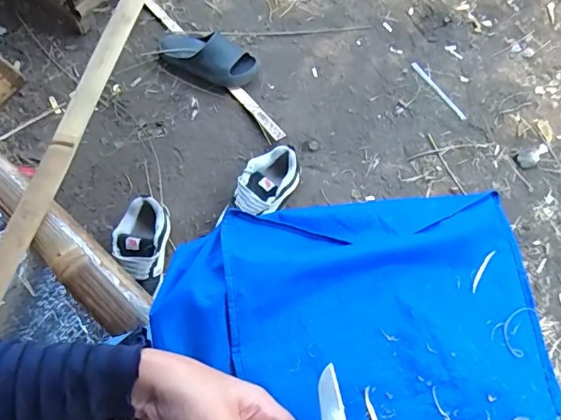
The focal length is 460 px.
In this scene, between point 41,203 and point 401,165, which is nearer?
point 41,203

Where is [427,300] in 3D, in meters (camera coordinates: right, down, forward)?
(0.147, 0.091, 0.470)

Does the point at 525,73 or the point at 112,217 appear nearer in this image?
the point at 112,217

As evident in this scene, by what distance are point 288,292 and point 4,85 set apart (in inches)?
21.74

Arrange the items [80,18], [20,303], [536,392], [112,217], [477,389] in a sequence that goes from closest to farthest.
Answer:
[477,389]
[536,392]
[20,303]
[112,217]
[80,18]

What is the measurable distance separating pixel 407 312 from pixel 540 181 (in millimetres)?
925

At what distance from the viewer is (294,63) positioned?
1299 millimetres

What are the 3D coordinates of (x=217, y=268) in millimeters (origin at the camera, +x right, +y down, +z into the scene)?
(-56, 52, 411)

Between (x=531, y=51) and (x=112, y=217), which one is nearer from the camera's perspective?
(x=112, y=217)

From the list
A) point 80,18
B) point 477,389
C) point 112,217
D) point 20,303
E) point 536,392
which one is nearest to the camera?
point 477,389

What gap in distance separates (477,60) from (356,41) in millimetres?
343

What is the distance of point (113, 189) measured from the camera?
3.814 feet

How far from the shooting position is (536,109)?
1239mm

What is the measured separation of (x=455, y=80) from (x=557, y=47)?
0.317 meters

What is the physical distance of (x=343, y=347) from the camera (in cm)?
42.2

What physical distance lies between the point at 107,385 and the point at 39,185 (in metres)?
0.323

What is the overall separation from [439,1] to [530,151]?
0.543 meters

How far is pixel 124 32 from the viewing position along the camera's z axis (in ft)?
2.063

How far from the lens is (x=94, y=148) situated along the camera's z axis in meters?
1.199

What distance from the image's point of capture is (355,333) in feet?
1.409

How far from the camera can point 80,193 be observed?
1152 millimetres

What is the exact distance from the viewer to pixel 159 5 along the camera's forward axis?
4.452ft

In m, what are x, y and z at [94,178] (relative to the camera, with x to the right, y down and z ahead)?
(-0.473, -0.080, 1.170)
